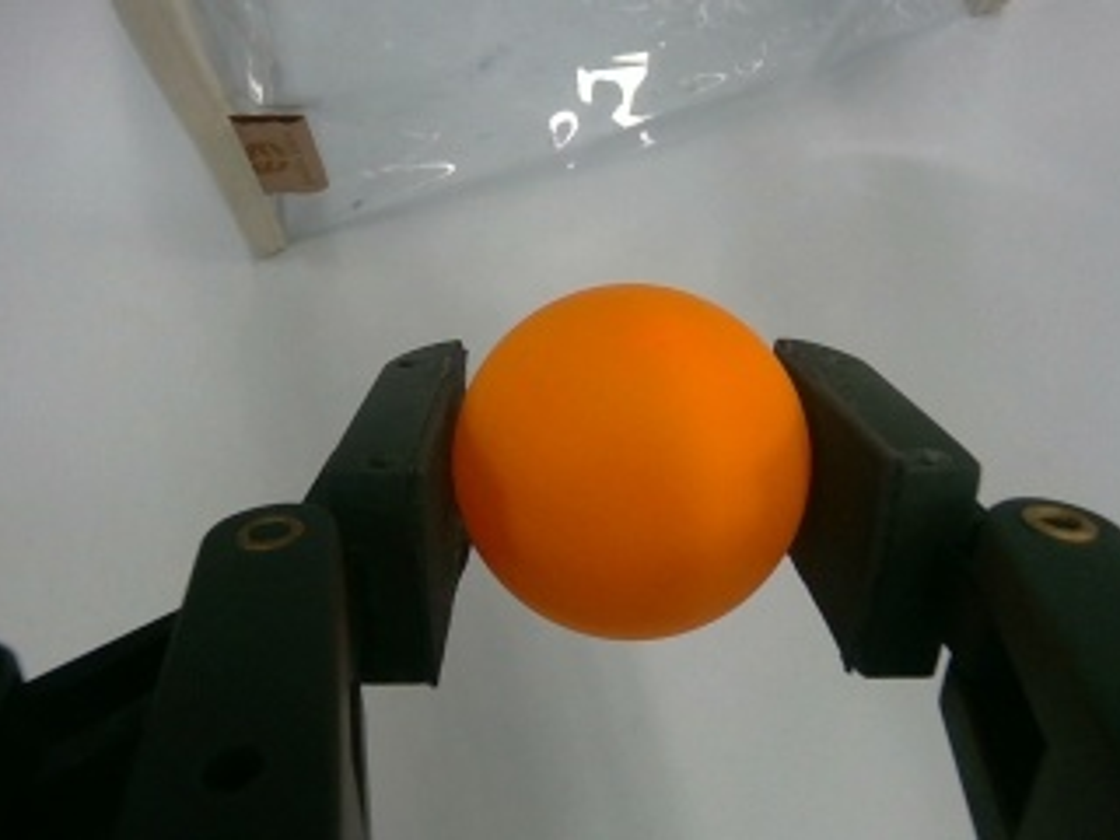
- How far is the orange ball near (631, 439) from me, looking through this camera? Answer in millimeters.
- About 83 millimeters
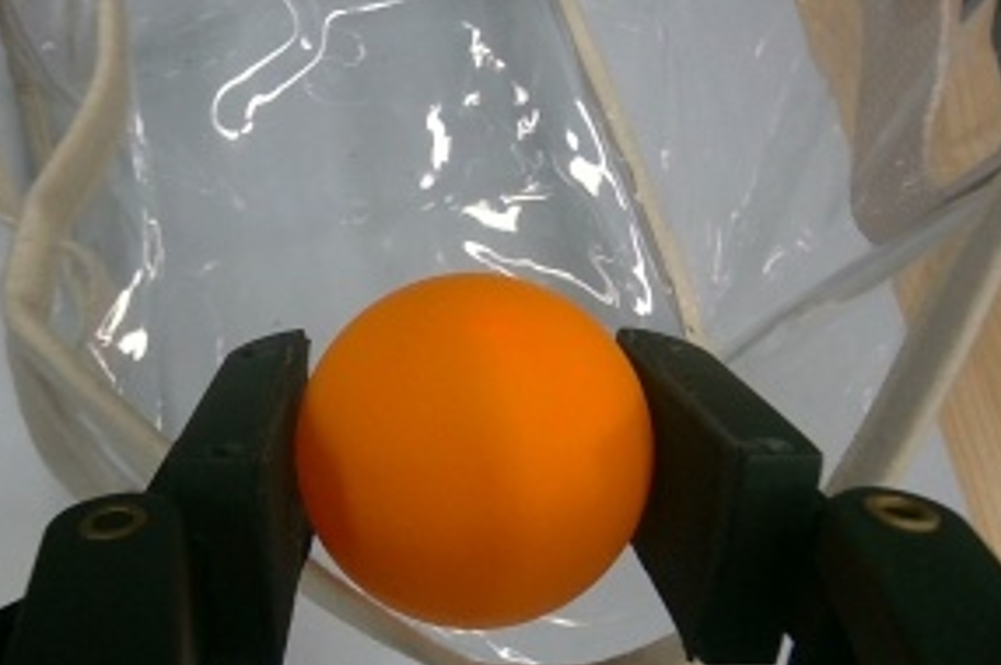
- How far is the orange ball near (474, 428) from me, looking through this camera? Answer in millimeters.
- About 84 millimeters
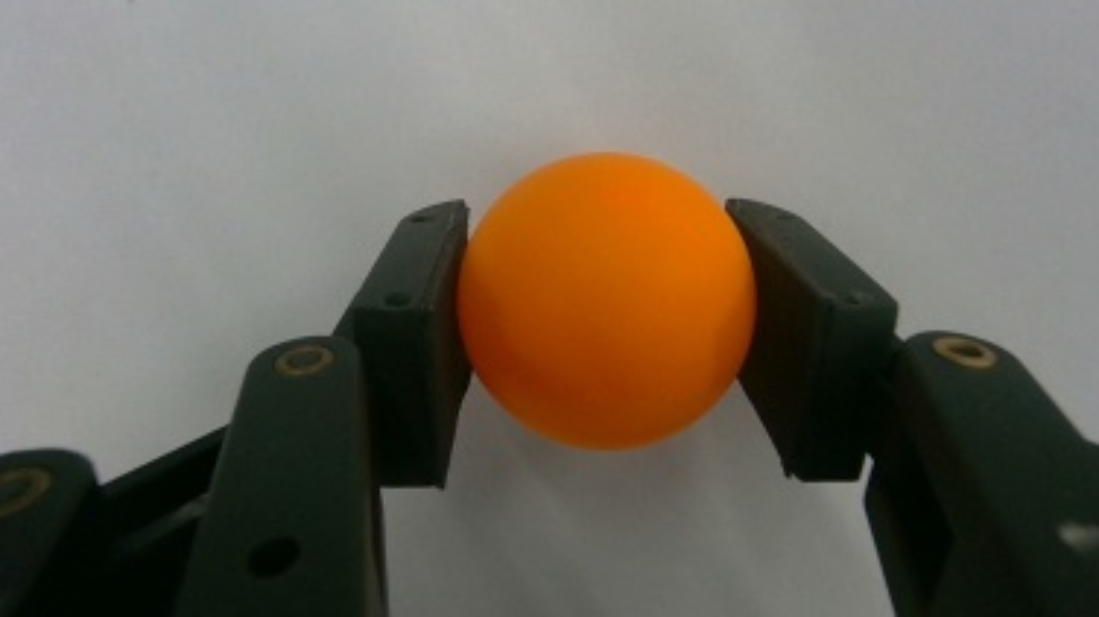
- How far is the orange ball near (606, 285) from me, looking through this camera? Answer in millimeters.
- About 80 millimeters
